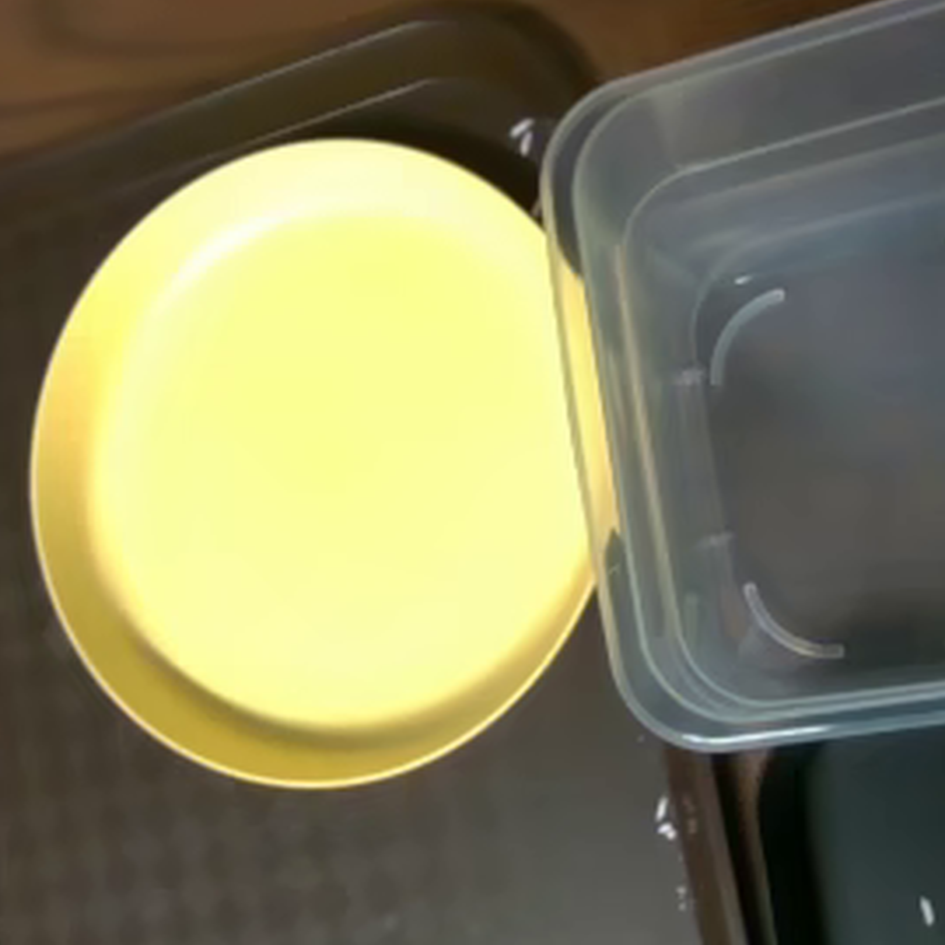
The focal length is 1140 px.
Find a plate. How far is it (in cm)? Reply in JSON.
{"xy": [309, 530], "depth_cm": 34.6}
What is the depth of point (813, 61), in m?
0.255
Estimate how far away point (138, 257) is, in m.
0.348
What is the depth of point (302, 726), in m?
0.343
